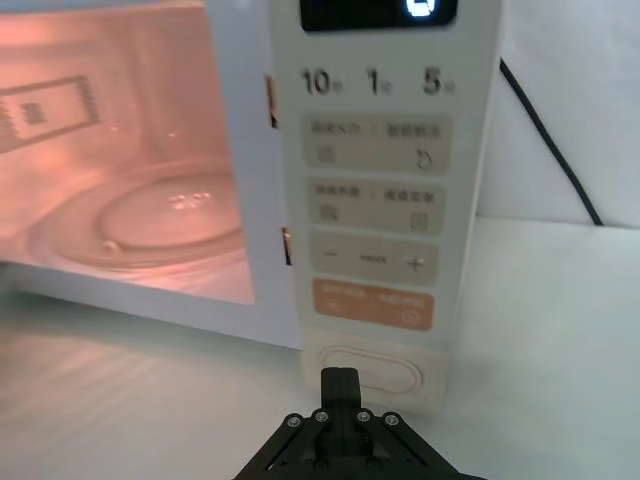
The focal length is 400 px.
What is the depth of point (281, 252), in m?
0.19
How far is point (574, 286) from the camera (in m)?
0.34
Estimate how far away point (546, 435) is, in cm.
22.1
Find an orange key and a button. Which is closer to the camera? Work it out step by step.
Orange key: at (374, 304), depth ≈ 19.1 cm
Button: at (372, 370), depth ≈ 21.4 cm
Compare the depths: 19.1 < 21.4
Answer: orange key
